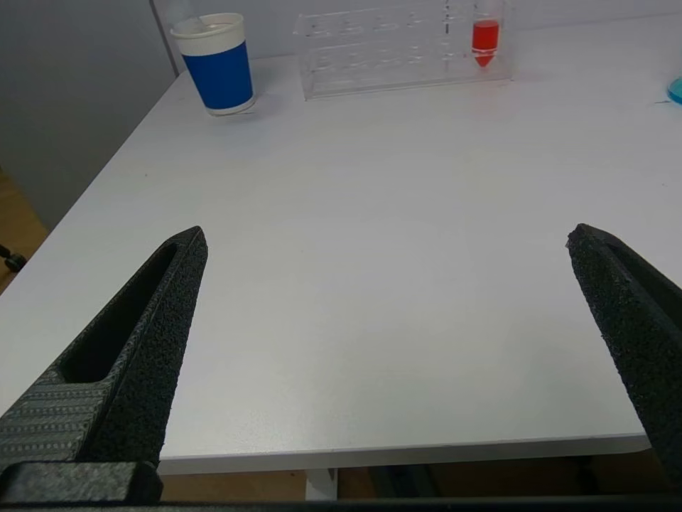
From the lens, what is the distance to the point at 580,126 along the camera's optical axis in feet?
1.315

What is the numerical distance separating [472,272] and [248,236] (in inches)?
6.57

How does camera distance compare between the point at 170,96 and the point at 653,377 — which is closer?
the point at 653,377

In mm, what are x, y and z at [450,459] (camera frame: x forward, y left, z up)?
(215, -52, -96)

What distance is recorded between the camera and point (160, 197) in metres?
0.410

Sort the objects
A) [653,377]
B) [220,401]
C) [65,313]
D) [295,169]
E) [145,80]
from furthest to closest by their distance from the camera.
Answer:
1. [145,80]
2. [295,169]
3. [65,313]
4. [220,401]
5. [653,377]

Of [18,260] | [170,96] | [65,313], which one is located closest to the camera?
[65,313]

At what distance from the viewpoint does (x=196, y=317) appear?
0.296 metres

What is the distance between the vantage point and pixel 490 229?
0.318 m

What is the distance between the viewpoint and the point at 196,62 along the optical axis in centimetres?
48.6

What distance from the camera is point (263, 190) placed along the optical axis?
395 millimetres

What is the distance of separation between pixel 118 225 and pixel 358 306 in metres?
0.229

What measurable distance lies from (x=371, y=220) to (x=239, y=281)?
4.17 inches

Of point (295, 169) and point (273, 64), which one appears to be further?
point (273, 64)

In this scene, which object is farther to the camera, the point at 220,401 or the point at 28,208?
the point at 28,208

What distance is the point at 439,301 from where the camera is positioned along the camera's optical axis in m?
0.276

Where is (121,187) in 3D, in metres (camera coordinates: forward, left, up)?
(0.433, 0.205, 0.064)

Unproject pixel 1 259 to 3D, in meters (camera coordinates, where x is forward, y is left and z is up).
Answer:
(1.762, 1.282, -0.014)

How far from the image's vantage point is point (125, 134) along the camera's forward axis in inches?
33.31

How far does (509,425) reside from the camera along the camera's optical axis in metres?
0.214

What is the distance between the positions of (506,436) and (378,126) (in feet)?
1.070

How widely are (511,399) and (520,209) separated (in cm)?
15.6

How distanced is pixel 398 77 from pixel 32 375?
0.449 meters
